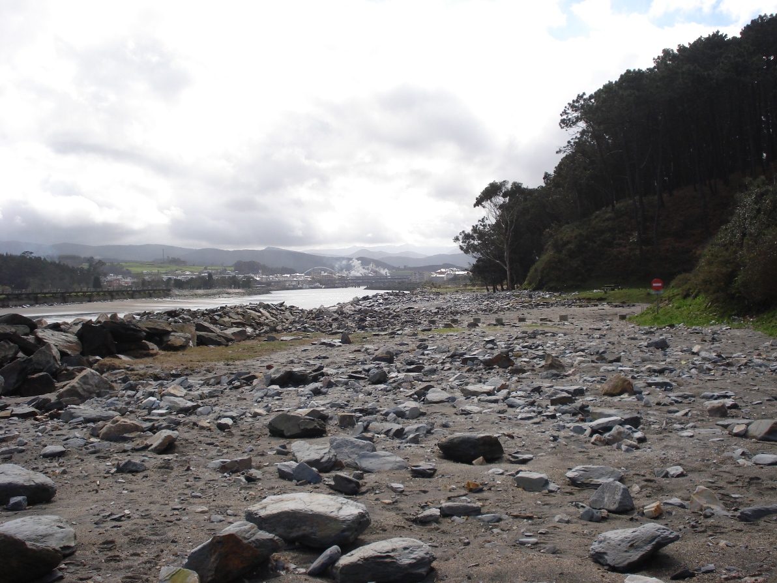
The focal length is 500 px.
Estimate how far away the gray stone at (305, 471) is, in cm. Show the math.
Endpoints: (292, 471), (321, 477)
Physical size: about 26.5 cm
Apparent size = sqrt((321 - 292)^2 + (477 - 471)^2) = 30 px
Depth = focal length * physical size / apparent size = 500 * 26.5 / 30 = 441.7 cm
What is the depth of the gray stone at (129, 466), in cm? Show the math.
Endpoints: (116, 466), (146, 467)
Physical size: about 30.4 cm
Apparent size = sqrt((146 - 116)^2 + (467 - 466)^2) = 30 px
Depth = focal length * physical size / apparent size = 500 * 30.4 / 30 = 506.7 cm
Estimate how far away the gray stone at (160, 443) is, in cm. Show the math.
Endpoints: (148, 450), (175, 430)
Physical size: about 37.3 cm
Apparent size = sqrt((175 - 148)^2 + (450 - 430)^2) = 34 px
Depth = focal length * physical size / apparent size = 500 * 37.3 / 34 = 548.5 cm
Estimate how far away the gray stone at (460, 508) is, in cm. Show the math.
Endpoints: (439, 508), (481, 509)
Physical size: about 31.1 cm
Apparent size = sqrt((481 - 439)^2 + (509 - 508)^2) = 42 px
Depth = focal length * physical size / apparent size = 500 * 31.1 / 42 = 370.2 cm
